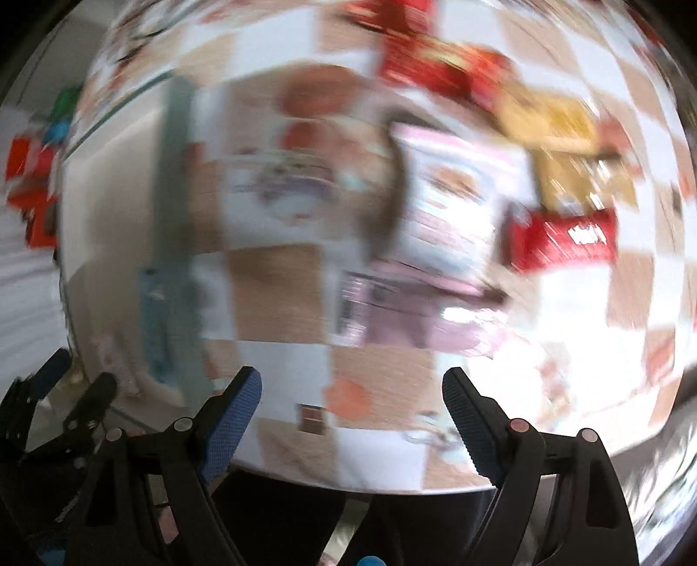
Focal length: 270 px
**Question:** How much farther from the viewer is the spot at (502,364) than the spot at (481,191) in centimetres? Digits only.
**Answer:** 2.4

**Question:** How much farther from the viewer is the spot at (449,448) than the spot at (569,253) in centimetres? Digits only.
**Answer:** 5.1

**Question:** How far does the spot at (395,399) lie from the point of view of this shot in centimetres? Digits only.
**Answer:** 17.9

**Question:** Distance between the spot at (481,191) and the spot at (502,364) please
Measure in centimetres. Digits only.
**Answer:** 11.5

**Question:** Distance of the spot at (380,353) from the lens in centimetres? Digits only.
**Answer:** 17.2

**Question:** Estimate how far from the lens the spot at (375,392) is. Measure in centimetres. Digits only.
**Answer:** 18.0

